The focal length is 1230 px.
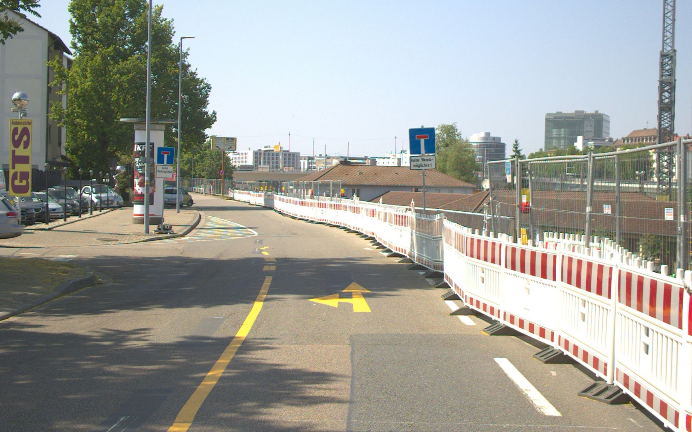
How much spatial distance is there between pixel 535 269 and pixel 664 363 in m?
4.67

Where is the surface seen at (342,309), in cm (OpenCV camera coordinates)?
(-2, 132, 1672)

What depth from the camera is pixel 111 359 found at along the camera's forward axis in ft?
38.3

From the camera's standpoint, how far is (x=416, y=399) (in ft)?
30.5

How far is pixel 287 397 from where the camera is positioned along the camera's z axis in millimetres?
9440

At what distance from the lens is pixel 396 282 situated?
68.4 feet

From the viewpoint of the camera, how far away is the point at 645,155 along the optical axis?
34.9ft

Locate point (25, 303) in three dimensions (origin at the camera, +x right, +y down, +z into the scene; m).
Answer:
(-4.43, 1.27, 17.18)

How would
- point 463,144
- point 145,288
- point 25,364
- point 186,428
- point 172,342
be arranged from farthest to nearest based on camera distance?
point 463,144 > point 145,288 > point 172,342 > point 25,364 > point 186,428

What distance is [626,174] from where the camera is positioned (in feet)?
37.4

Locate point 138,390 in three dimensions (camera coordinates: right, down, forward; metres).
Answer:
(-1.64, 1.42, 9.84)

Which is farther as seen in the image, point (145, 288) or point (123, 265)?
point (123, 265)

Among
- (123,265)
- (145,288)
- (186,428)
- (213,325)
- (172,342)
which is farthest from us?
(123,265)

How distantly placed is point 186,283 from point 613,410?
12.9m

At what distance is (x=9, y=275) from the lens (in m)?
20.6

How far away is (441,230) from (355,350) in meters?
10.4

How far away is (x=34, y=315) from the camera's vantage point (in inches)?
639

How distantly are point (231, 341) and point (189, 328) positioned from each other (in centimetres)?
146

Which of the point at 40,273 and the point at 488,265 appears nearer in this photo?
the point at 488,265

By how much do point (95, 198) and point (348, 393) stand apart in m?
65.0

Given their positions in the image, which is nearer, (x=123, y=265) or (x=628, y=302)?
(x=628, y=302)

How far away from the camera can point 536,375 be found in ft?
35.7

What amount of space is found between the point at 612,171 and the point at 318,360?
364 cm
